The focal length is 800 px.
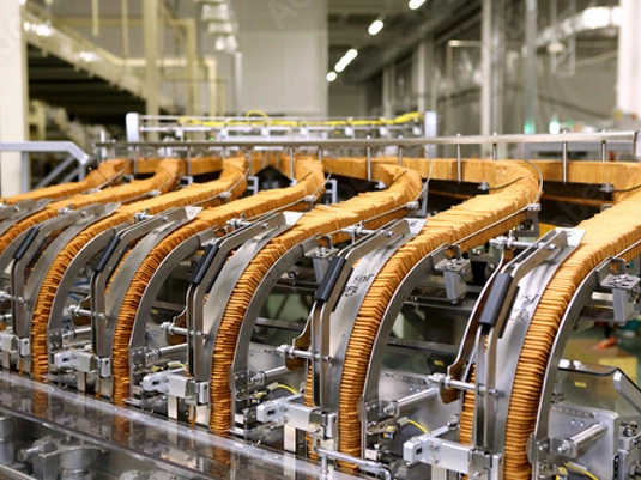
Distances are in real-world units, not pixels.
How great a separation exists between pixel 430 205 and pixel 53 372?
160cm

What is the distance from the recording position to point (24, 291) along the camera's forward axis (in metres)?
2.74

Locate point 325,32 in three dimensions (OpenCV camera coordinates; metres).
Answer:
(0.04, -1.93, 7.51)

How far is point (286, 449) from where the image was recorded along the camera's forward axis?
2.01 metres

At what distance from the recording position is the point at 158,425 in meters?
2.23

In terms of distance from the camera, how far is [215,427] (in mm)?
2155

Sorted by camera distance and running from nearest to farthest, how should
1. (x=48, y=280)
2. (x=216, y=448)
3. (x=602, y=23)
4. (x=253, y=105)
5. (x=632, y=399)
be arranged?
(x=632, y=399) < (x=216, y=448) < (x=48, y=280) < (x=253, y=105) < (x=602, y=23)

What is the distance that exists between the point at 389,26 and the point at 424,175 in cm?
507

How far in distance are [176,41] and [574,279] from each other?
6527mm

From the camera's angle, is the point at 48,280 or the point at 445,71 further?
the point at 445,71

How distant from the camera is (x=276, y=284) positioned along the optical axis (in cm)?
251

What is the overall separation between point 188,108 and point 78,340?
4.79 m

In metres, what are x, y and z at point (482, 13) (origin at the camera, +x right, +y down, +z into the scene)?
(1.81, -2.53, 9.00)

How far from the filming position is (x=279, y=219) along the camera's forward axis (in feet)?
7.78

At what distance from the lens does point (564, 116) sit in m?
9.19

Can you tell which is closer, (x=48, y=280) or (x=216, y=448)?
(x=216, y=448)

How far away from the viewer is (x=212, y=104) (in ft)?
24.2

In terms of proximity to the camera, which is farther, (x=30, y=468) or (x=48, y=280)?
(x=48, y=280)

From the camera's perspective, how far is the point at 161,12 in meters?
7.65

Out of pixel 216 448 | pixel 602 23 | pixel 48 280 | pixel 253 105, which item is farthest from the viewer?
pixel 602 23

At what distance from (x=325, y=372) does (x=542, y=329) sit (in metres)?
0.53

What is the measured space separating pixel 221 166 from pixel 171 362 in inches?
70.9

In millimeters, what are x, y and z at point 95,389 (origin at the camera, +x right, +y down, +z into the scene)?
(-717, 477, 2561)
